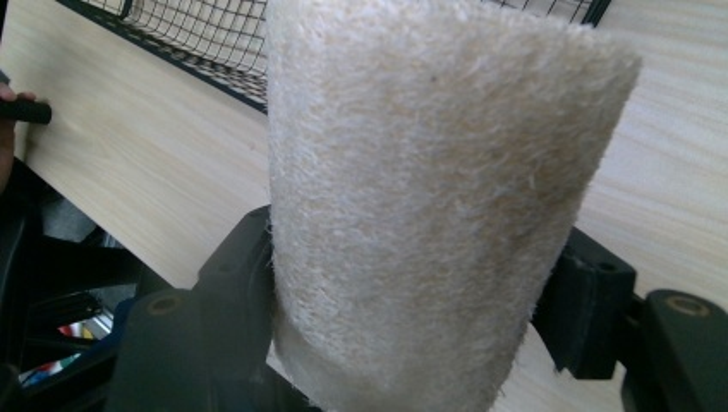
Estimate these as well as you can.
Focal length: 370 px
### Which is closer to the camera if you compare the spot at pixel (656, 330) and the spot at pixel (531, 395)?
The spot at pixel (656, 330)

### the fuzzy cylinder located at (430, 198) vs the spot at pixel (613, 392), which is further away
The spot at pixel (613, 392)

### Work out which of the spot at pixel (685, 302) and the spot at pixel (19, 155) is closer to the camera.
The spot at pixel (685, 302)

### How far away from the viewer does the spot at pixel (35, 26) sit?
40.7 centimeters

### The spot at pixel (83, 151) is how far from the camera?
38.2 centimeters

